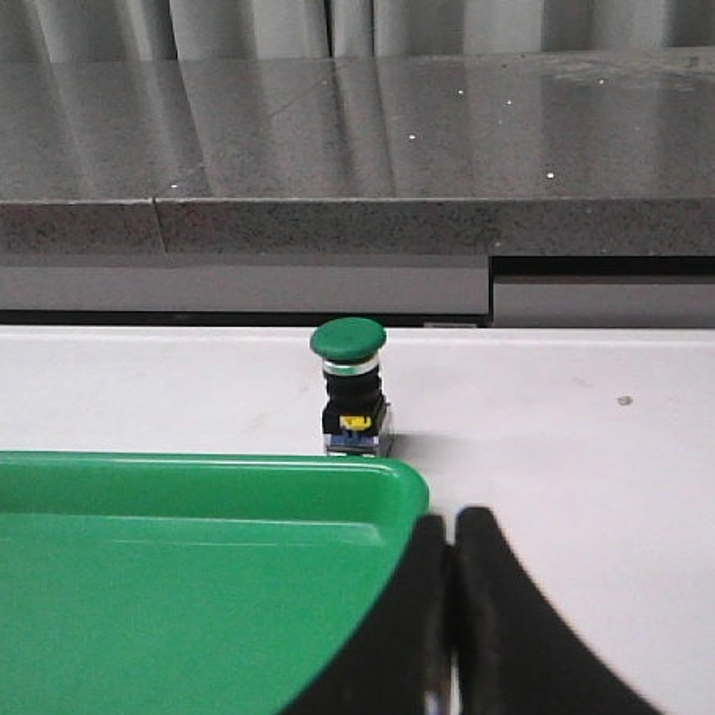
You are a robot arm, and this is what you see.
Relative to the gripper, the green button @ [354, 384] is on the left.
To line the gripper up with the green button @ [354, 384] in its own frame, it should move 5.1 centimeters left and 7.7 centimeters down.
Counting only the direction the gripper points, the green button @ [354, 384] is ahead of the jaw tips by 26.0 centimeters.
